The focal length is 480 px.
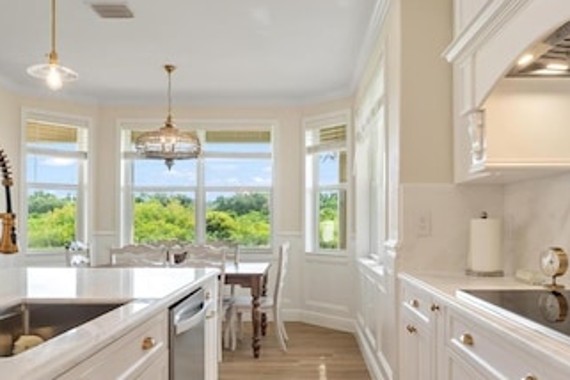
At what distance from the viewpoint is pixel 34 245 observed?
18.5ft

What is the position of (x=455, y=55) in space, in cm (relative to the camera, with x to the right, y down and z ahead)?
(79, -61, 218)

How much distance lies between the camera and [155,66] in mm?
4899

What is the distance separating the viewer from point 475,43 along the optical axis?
78.2 inches

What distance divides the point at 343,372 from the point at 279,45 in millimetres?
2805

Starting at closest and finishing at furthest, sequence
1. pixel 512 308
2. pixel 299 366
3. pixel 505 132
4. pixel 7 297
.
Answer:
pixel 512 308 < pixel 7 297 < pixel 505 132 < pixel 299 366

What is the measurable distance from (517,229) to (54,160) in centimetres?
527

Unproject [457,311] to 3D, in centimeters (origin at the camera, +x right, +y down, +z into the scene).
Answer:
(62, 44, 164)

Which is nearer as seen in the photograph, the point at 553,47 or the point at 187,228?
the point at 553,47

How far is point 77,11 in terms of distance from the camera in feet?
12.1

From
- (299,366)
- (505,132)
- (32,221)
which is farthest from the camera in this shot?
(32,221)

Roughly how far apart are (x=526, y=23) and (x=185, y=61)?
3.66 meters

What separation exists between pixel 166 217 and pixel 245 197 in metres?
1.05

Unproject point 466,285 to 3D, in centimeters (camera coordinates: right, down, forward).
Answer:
(80, 42, 204)

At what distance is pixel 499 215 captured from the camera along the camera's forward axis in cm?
259

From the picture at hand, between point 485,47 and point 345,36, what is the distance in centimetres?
222

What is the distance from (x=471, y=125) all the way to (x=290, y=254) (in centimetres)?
395

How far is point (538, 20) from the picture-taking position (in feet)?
4.84

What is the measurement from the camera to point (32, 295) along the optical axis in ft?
5.68

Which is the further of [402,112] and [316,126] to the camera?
[316,126]

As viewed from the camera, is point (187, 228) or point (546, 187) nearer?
point (546, 187)

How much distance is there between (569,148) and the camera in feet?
6.42

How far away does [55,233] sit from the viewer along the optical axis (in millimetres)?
5795
